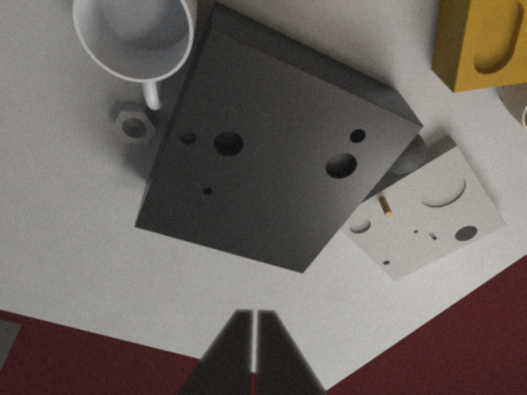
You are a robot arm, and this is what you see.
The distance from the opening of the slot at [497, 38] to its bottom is 8 mm.
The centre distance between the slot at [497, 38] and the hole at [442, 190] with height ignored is 165 mm.
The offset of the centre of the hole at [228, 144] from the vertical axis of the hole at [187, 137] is 31 mm.
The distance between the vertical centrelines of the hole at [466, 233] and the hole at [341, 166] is 217 mm.
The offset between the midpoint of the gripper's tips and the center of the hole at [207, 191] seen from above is 135 mm.
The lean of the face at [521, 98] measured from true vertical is 1 degree.
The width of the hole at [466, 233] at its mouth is 25 mm.
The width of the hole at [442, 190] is 47 mm.
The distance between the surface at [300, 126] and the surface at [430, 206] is 207 mm.
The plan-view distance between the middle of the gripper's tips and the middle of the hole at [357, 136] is 120 mm.
